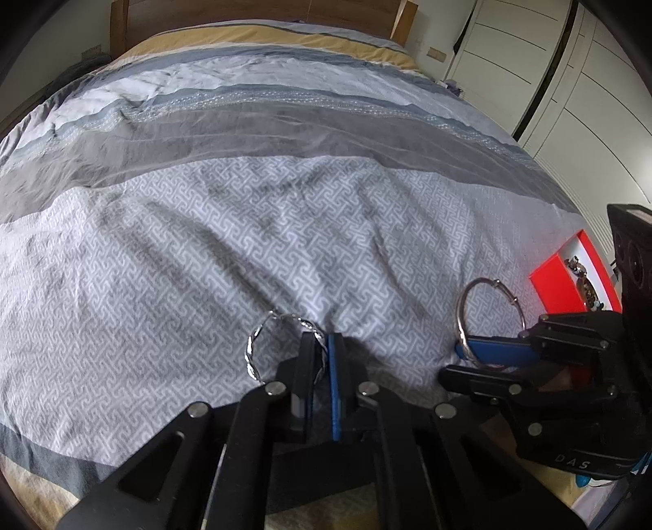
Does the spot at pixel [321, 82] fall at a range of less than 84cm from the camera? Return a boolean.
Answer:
true
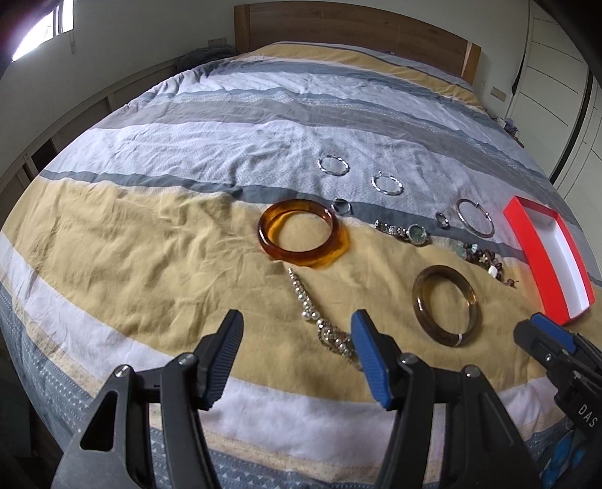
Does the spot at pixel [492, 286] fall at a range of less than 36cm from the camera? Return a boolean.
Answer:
true
